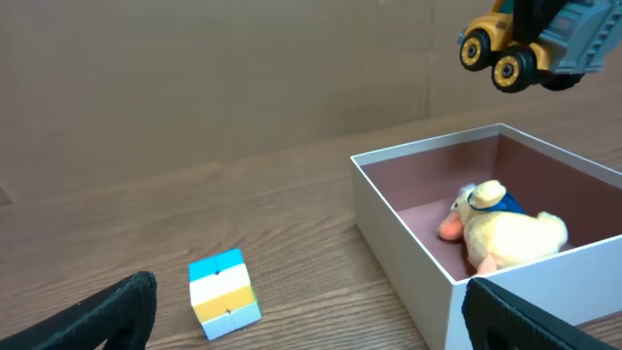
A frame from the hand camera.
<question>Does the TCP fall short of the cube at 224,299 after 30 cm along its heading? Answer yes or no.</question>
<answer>No.</answer>
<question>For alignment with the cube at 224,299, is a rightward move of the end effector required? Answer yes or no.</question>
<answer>No.</answer>
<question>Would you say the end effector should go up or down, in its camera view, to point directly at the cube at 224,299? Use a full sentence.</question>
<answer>For pointing at the cube at 224,299, the required shift in the wrist image is down.</answer>
